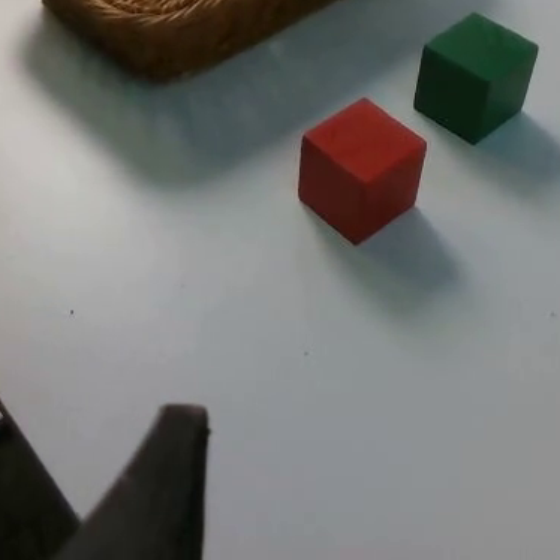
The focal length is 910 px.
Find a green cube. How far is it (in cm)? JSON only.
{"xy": [478, 65], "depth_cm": 53.8}
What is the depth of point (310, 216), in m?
0.525
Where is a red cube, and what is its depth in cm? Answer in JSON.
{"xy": [361, 159], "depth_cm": 48.4}
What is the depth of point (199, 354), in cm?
46.1
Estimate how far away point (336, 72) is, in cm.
61.3
